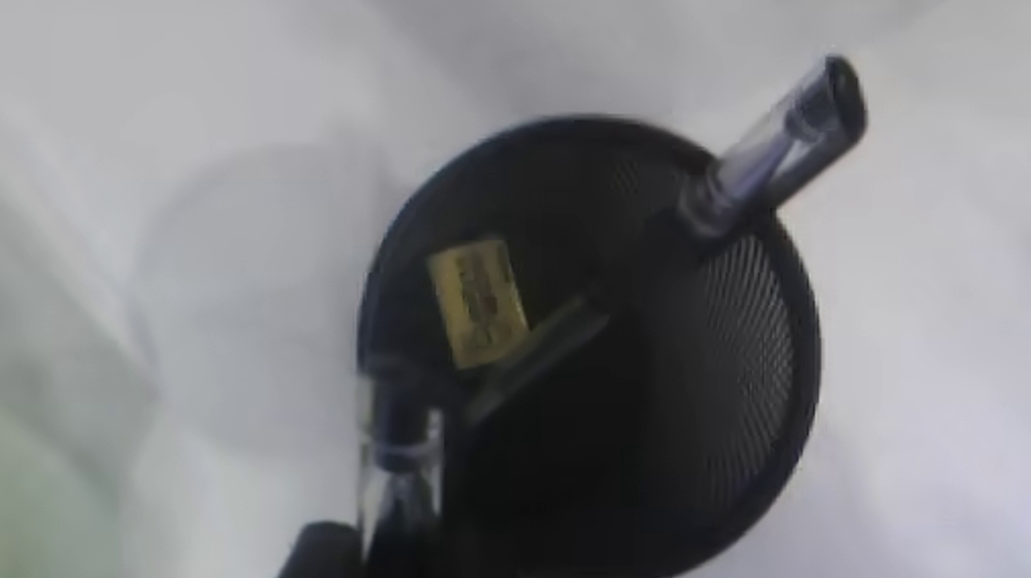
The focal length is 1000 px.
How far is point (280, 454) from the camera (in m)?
0.279
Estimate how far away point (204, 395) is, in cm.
27.9
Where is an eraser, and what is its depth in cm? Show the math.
Pixel: (477, 298)
Edges: (440, 314), (518, 292)
Apparent size = √((518 - 440)² + (314 - 292)²) = 81 px
Physical size ≈ 2.1 cm
Depth = focal length · physical size / apparent size = 1000 · 2.1 / 81 = 25.9 cm
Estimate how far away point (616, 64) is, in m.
0.289
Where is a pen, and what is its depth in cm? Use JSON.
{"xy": [398, 442], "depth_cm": 10.6}
